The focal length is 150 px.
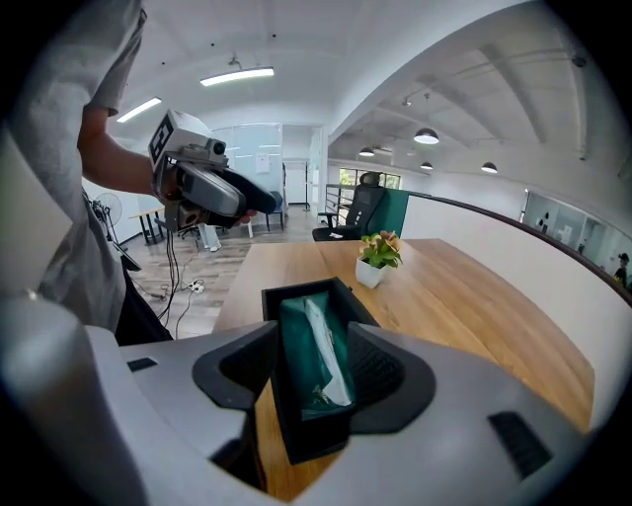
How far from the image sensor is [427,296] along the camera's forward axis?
1.094 ft

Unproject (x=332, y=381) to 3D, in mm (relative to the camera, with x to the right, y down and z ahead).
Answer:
(14, 130, 119)

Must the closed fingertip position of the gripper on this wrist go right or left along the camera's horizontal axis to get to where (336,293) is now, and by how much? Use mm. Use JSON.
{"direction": "right", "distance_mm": 36}

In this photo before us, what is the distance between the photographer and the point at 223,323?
0.246 metres

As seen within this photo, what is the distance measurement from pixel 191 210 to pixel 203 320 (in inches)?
52.96

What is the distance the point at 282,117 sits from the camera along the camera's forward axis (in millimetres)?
2630

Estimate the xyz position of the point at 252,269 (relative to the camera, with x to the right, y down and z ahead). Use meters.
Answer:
(-0.196, 0.056, 0.421)

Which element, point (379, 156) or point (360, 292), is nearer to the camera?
point (360, 292)

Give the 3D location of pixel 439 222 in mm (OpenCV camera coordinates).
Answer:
(738, -168, 749)

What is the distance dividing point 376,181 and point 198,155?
1582mm

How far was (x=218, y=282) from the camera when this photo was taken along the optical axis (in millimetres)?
1499

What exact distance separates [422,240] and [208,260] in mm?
2481

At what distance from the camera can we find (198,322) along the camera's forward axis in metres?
0.989

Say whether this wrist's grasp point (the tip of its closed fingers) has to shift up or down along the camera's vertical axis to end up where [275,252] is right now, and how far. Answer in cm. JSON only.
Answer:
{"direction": "up", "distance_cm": 4.6}

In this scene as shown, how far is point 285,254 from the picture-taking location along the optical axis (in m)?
0.510

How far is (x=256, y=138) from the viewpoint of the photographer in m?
2.759

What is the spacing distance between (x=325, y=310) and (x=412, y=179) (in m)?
7.005

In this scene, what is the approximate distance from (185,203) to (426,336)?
1.507 ft

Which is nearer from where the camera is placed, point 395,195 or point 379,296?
point 379,296

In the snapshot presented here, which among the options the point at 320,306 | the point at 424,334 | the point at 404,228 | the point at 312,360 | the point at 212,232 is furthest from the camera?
the point at 212,232

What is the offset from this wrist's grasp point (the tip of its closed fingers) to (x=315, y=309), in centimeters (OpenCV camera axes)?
(0.4, 2.7, 8.6)

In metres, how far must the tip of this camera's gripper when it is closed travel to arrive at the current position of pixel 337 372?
0.072

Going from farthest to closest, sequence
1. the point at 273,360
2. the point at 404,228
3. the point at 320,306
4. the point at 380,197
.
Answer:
the point at 380,197, the point at 404,228, the point at 320,306, the point at 273,360

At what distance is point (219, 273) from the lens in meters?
1.650

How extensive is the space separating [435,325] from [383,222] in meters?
1.266

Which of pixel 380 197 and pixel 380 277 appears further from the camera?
pixel 380 197

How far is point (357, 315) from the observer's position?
7.37 inches
